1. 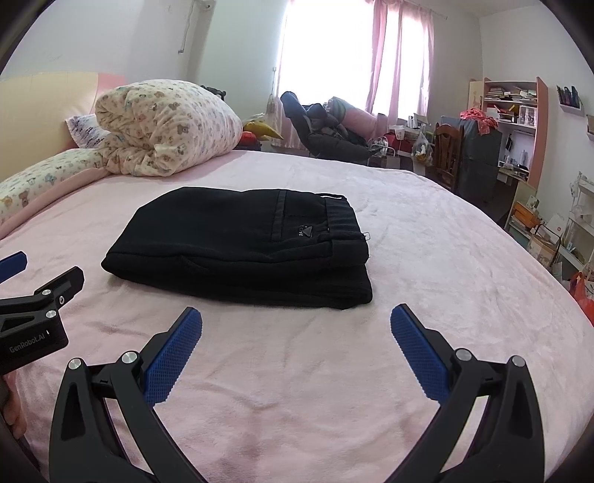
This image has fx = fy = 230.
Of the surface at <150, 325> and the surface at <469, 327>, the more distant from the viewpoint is the surface at <469, 327>.
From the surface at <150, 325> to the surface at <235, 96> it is 255.8cm.
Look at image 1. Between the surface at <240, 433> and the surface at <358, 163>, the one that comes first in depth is the surface at <240, 433>.
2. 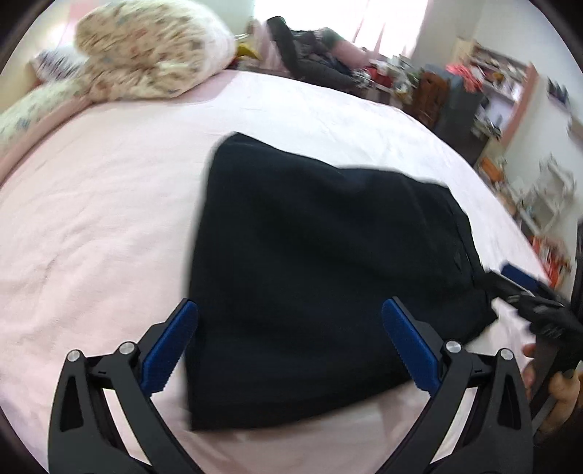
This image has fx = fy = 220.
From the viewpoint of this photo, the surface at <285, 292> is 14.3cm away.
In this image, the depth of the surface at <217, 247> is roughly 15.0cm.
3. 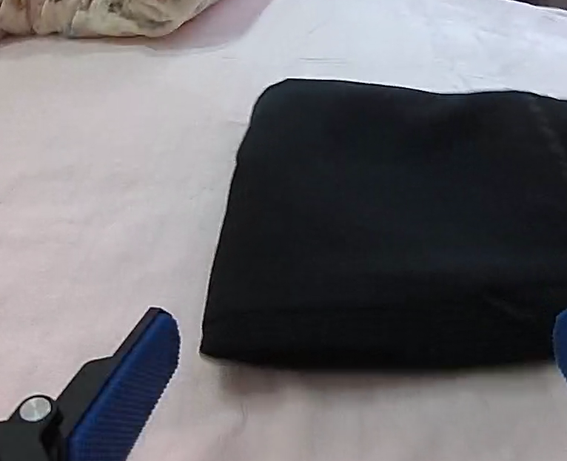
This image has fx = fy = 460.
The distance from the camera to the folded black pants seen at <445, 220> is 22.9cm.
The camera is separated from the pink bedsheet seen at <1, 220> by 28.1cm.
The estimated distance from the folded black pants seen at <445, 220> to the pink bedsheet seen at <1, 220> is 29.2cm.
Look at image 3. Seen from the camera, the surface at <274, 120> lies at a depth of 27.2cm.
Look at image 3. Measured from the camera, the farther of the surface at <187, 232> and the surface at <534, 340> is the surface at <187, 232>.
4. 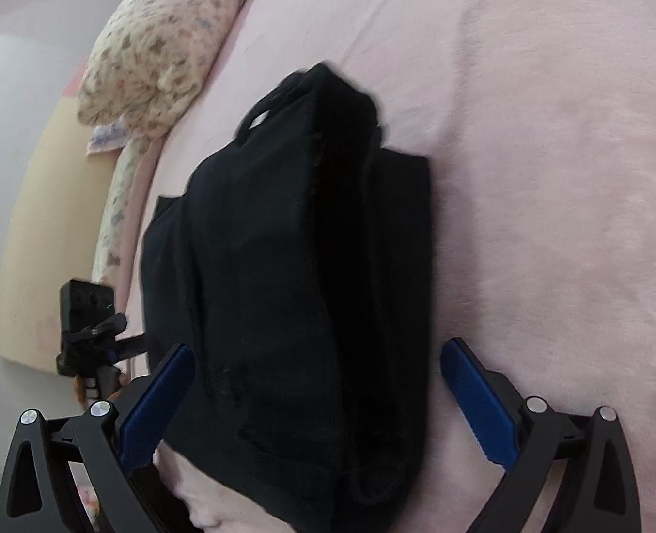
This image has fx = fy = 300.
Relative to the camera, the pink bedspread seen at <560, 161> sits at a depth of 8.2cm.
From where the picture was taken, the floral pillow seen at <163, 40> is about 43.7cm away.
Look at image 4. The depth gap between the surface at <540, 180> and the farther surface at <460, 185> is 2.7cm.
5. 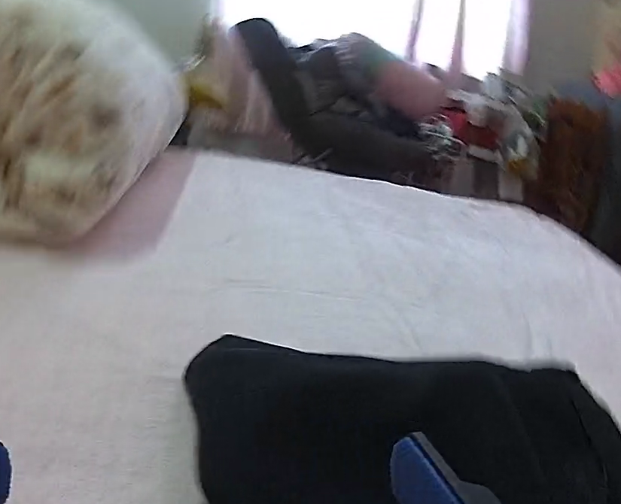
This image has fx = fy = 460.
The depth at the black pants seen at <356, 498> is 21.0cm.
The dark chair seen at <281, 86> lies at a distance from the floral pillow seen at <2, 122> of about 126.1cm.
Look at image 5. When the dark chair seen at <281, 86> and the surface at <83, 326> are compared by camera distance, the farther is the dark chair seen at <281, 86>.
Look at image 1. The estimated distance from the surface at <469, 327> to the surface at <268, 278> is 25.0cm.
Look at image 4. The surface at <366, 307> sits 10.4cm from the camera.
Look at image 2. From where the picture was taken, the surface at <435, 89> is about 130.2cm away.
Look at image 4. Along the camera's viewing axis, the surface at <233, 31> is 55.2cm out.
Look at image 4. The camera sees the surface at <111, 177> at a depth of 99.4cm.
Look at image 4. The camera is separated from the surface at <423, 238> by 11.7cm.
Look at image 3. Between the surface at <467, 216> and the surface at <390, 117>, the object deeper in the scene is the surface at <390, 117>.
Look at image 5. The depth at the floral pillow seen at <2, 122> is 47.2cm.
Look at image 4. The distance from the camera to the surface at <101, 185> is 96.7cm.
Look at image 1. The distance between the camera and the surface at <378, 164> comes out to 180.3cm.
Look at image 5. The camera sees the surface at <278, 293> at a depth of 51.8cm.
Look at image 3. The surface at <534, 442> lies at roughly 16.6cm from the camera.
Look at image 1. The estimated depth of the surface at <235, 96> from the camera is 205.5cm.
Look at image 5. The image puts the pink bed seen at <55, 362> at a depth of 31.7cm.
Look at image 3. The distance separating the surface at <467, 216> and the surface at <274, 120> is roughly 12.7cm.
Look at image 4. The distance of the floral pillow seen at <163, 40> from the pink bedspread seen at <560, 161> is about 72.4cm.
